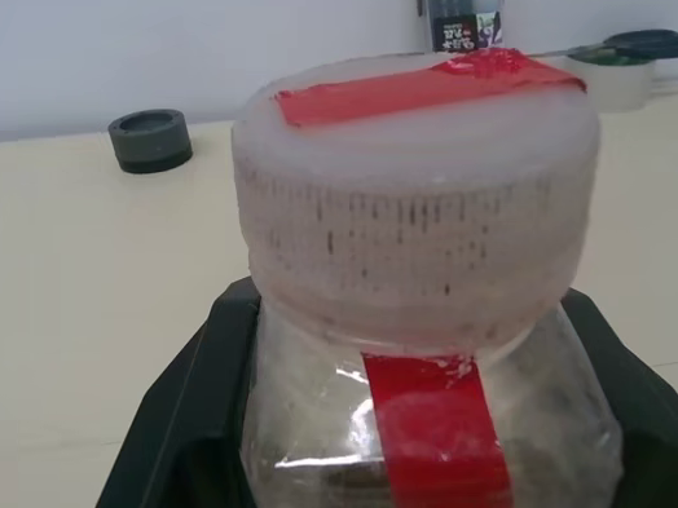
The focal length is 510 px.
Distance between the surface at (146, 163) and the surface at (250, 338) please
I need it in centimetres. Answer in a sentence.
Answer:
The distance of the surface at (146, 163) from the surface at (250, 338) is about 39.9 cm.
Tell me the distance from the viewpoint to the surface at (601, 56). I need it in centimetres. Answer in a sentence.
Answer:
The estimated depth of the surface at (601, 56) from the camera is 50.3 cm.
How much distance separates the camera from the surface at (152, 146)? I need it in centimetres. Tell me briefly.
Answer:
The depth of the surface at (152, 146) is 42.6 cm.
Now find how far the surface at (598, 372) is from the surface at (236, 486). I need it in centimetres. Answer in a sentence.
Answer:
The distance from the surface at (236, 486) to the surface at (598, 372) is 4.9 cm.
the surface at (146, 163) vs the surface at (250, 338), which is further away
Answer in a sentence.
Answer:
Of the pair the surface at (146, 163) and the surface at (250, 338), the one farther out is the surface at (146, 163).
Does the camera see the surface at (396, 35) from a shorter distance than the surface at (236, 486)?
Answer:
no
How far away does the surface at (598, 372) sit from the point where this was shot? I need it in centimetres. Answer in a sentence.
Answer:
From the viewpoint of this photo, the surface at (598, 372) is 6.8 cm away.
